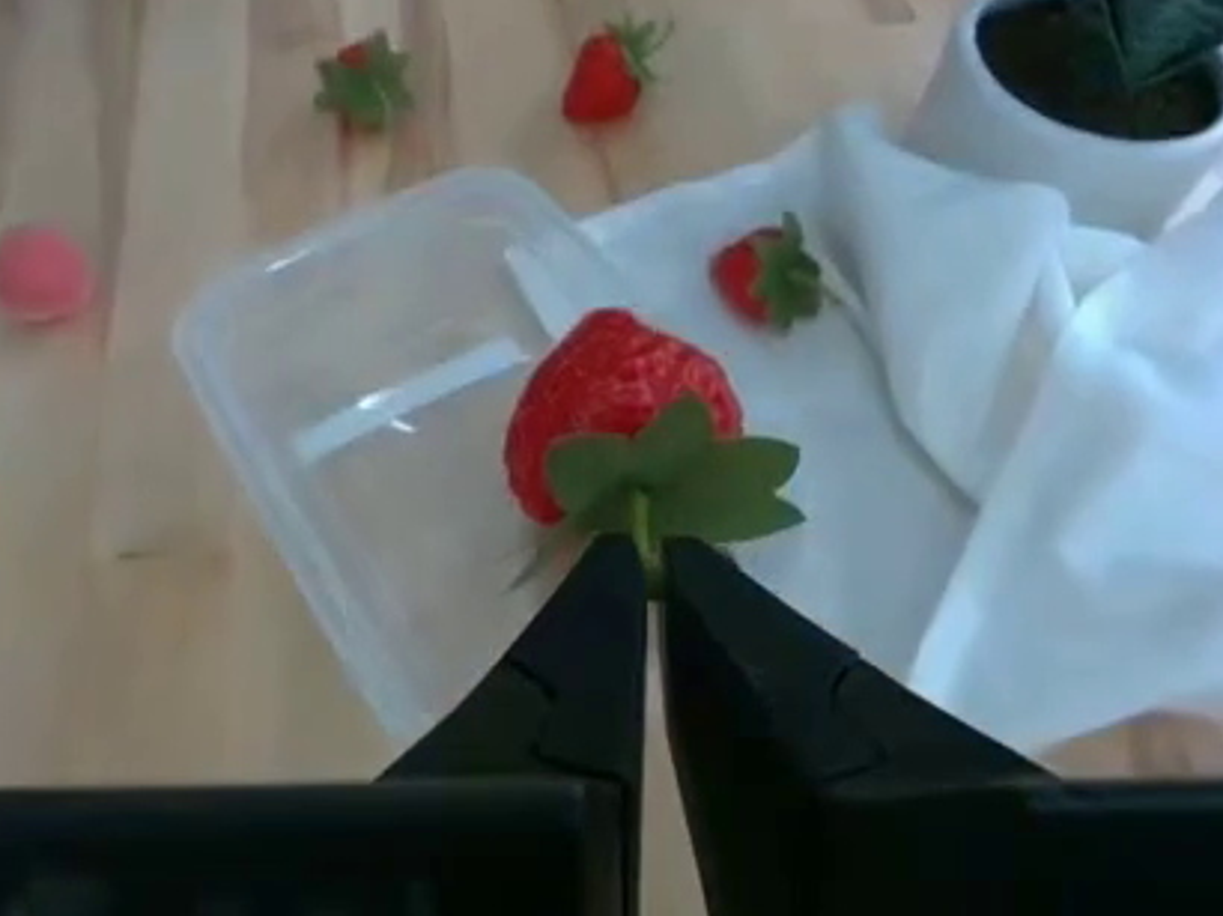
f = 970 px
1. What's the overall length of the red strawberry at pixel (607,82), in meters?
That's around 0.045 meters.
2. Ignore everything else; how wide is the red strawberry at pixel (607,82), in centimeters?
3.0 centimeters wide.
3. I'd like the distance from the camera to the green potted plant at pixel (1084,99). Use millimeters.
321 millimeters or so.
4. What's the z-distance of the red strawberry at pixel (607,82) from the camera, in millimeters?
Close to 389 millimeters.
